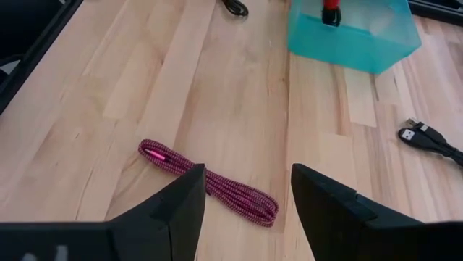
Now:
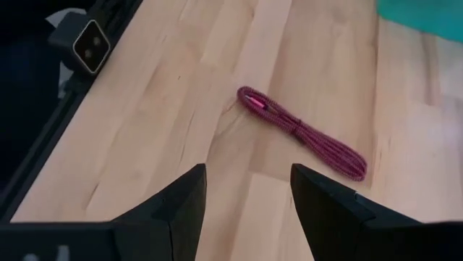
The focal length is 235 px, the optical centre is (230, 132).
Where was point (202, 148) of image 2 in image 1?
[99, 212]
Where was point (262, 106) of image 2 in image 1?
[163, 158]
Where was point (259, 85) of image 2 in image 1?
[165, 136]
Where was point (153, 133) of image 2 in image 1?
[42, 203]
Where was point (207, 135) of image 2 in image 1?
[105, 197]
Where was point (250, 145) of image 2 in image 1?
hidden
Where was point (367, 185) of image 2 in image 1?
[279, 229]
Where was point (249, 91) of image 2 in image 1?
[149, 145]
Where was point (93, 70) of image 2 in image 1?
out of view
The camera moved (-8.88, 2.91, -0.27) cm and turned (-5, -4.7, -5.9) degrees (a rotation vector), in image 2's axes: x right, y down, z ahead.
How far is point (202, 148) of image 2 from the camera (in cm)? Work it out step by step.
In image 1: (99, 212)
Lens distortion: small
Corrected for the turn = (99, 212) rotated by (5, 4.7, 5.9) degrees = (120, 175)
Shift in x = 120 − 202 = -82 px
Pixels from centre = 120 − 230 = -110 px
Depth = (focal length × move right − pixels from centre × move ahead) / shift = (235 × (-8.88) − (-110) × (-0.27)) / (-82) = (-2086.8 − 29.7) / (-82) = -2116.5 / (-82) = 25.8 cm
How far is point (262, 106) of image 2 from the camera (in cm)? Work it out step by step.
In image 1: (163, 158)
Lens distortion: small
Corrected for the turn = (163, 158) rotated by (5, 4.7, 5.9) degrees = (182, 131)
Shift in x = 182 − 262 = -80 px
Pixels from centre = 182 − 230 = -48 px
Depth = (focal length × move right − pixels from centre × move ahead) / shift = (235 × (-8.88) − (-48) × (-0.27)) / (-80) = (-2086.8 − 12.96) / (-80) = -2099.76 / (-80) = 26.2 cm
